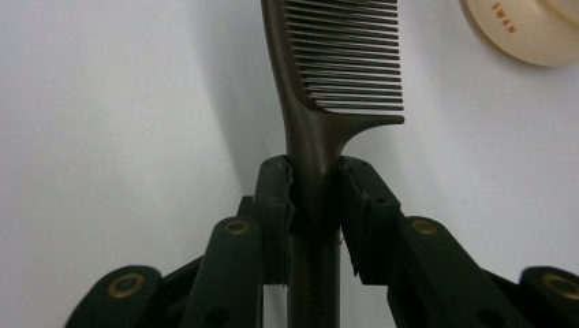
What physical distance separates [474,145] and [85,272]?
19.8cm

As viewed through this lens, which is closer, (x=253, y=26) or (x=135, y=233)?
(x=135, y=233)

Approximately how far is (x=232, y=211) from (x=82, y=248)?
0.063 m

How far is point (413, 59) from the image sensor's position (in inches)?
6.37

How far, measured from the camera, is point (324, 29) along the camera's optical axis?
0.087 meters

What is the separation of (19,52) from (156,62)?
0.056m

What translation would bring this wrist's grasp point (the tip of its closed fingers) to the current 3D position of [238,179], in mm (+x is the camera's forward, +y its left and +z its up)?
(25, 32, -1)

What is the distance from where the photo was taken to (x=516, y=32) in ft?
0.494

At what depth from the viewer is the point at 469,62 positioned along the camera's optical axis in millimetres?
168

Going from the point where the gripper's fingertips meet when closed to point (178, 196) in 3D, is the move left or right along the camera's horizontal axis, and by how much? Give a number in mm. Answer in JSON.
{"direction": "left", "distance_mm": 58}

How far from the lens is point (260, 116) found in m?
0.143

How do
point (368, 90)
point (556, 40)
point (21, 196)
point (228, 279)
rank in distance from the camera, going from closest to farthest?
point (228, 279) < point (368, 90) < point (21, 196) < point (556, 40)

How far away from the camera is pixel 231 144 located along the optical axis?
0.456 feet

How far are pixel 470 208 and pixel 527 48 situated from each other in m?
0.090

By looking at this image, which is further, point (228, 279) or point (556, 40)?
point (556, 40)

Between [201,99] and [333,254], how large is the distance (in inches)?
3.71

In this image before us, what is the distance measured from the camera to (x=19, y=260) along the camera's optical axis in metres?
0.119

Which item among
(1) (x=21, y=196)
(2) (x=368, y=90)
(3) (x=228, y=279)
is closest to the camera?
(3) (x=228, y=279)

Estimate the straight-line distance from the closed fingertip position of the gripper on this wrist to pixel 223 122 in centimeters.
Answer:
5.5

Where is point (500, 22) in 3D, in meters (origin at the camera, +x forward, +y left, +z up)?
(0.153, -0.110, 0.073)

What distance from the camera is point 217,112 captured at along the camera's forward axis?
14.0 centimetres

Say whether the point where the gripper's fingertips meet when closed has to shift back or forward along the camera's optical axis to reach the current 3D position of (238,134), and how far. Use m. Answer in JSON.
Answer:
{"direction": "forward", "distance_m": 0.028}

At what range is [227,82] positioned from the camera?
14.2 cm

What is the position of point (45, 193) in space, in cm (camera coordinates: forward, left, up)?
(12.3, 10.2, -1.2)

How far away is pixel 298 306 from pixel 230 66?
0.362 feet

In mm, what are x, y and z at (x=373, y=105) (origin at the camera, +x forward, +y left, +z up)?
(90, -26, 17)

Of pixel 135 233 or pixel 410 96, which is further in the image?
pixel 410 96
